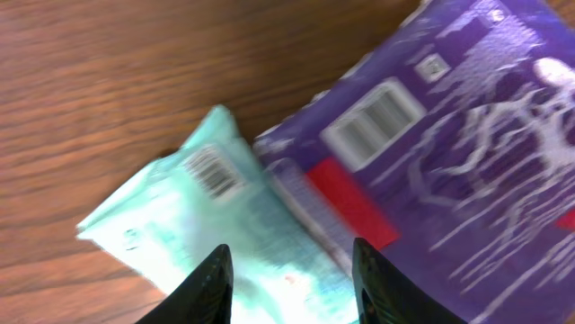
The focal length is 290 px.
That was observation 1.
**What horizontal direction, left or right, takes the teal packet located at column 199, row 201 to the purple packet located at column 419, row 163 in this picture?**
Right

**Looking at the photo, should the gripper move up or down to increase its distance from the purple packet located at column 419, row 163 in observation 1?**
Down

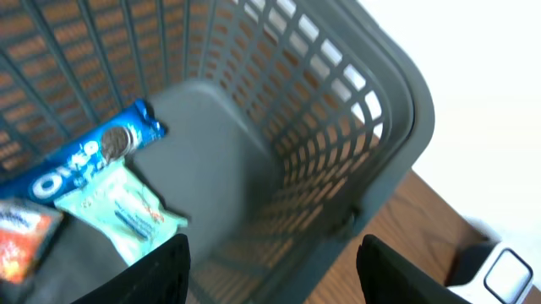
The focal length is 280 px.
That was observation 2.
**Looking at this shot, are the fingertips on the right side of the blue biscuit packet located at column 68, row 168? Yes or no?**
Yes

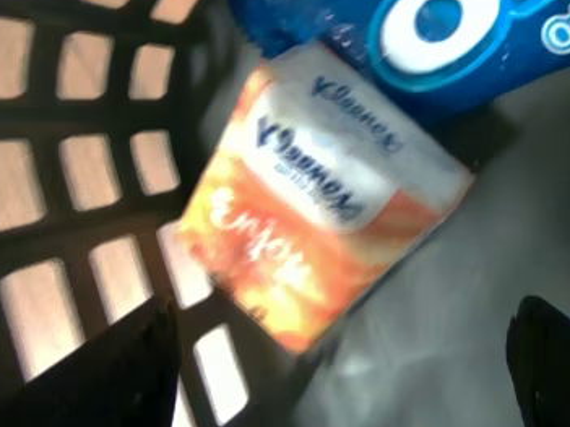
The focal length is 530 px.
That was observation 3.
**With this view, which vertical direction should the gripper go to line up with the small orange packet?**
Up

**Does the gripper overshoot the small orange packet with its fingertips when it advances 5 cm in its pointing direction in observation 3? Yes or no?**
Yes

